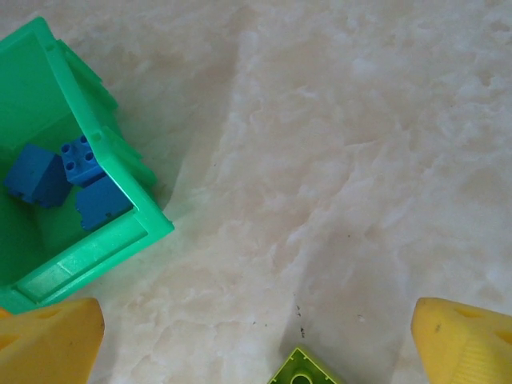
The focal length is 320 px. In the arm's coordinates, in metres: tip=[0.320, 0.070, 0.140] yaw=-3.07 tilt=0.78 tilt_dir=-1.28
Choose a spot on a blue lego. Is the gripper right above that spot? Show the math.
Blue lego: at (36, 180)
Spot straight below the gripper: (297, 302)
Gap right in the picture ≈ -0.194 m
Gap up in the picture ≈ 0.089 m
Picture right, in the arm's axes = (cos(yaw), sin(yaw)) = (cos(-3.07), sin(-3.07)) = (-0.997, -0.072)
Picture up, in the arm's axes = (-sin(yaw), cos(yaw)) = (0.072, -0.997)
Move = gap right × picture right + gap up × picture up = -0.194 × (-0.997, -0.072) + 0.089 × (0.072, -0.997) = (0.200, -0.075) m
Goal = tip + move = (0.320, 0.070) + (0.200, -0.075) = (0.520, -0.005) m
Distance to move = √(0.200² + (-0.075)²) = 0.214 m
Lined up (within 0.02 m)? 0.214 ≥ 0.02, so no
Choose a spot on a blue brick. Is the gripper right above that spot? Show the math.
Blue brick: at (102, 202)
Spot straight below the gripper: (297, 302)
Gap right in the picture ≈ -0.134 m
Gap up in the picture ≈ 0.069 m
Picture right, in the arm's axes = (cos(yaw), sin(yaw)) = (cos(-3.07), sin(-3.07)) = (-0.997, -0.072)
Picture up, in the arm's axes = (-sin(yaw), cos(yaw)) = (0.072, -0.997)
Move = gap right × picture right + gap up × picture up = -0.134 × (-0.997, -0.072) + 0.069 × (0.072, -0.997) = (0.139, -0.059) m
Goal = tip + move = (0.320, 0.070) + (0.139, -0.059) = (0.459, 0.011) m
Distance to move = √(0.139² + (-0.059)²) = 0.151 m
Lined up (within 0.02 m)? 0.151 ≥ 0.02, so no
